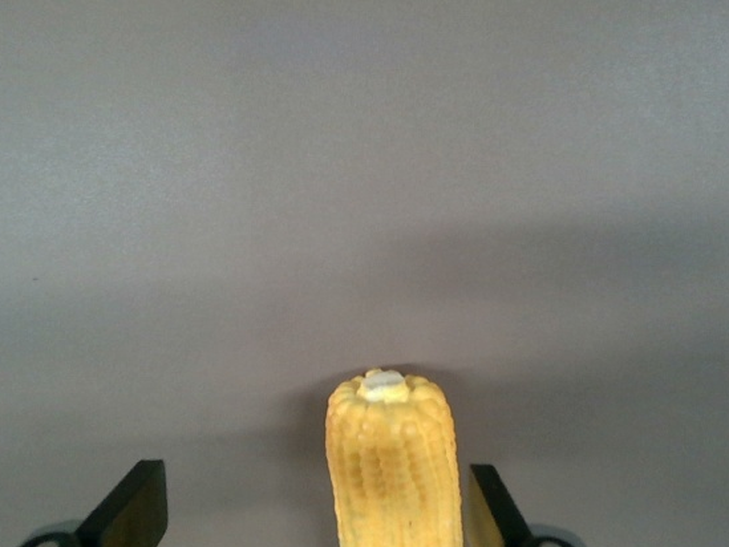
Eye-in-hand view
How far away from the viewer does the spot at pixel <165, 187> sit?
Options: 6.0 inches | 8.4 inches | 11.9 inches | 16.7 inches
8.4 inches
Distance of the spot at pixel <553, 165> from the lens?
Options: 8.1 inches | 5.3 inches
8.1 inches
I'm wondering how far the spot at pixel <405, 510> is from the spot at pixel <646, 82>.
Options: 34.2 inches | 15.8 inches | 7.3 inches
7.3 inches
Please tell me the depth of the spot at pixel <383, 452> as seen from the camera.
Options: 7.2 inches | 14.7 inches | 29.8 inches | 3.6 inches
7.2 inches
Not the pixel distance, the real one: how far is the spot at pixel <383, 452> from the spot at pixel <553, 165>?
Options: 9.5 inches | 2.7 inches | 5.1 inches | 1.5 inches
5.1 inches
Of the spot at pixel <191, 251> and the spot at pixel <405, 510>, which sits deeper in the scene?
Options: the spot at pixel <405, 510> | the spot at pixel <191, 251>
the spot at pixel <191, 251>
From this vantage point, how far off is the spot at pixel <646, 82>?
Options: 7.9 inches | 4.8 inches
7.9 inches
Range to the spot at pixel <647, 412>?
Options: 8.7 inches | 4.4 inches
8.7 inches
